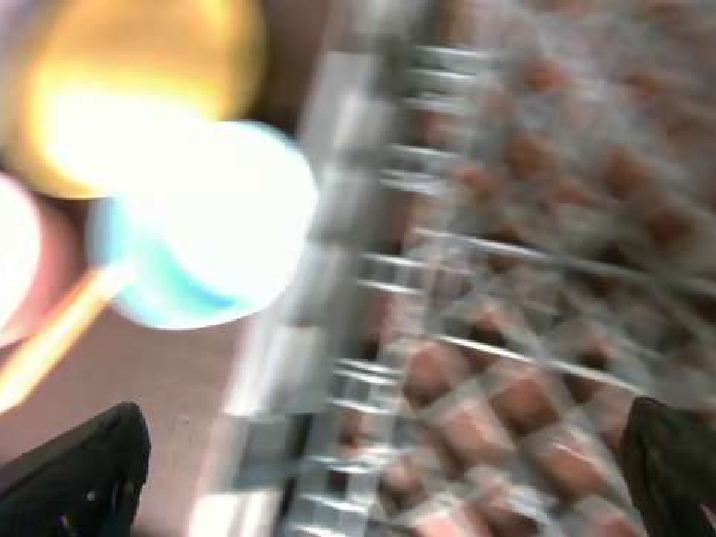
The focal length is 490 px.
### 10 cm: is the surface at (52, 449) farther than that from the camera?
no

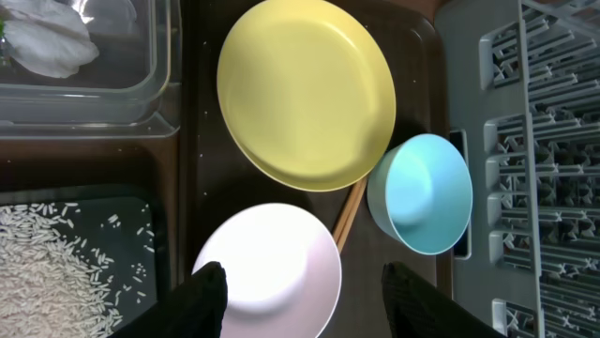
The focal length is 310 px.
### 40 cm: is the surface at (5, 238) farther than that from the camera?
no

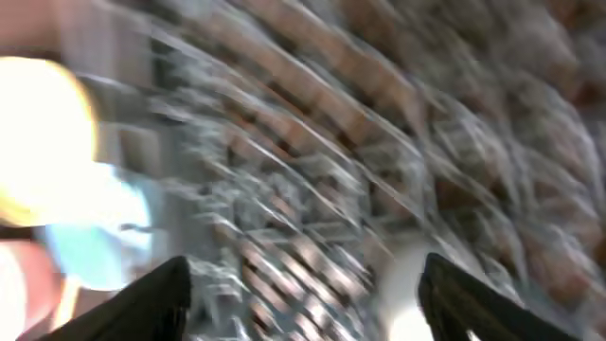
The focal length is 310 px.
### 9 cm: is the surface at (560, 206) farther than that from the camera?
yes

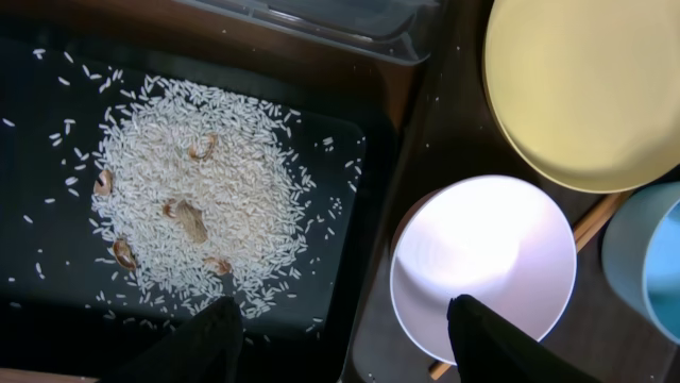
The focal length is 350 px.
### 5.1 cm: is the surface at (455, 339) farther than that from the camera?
yes

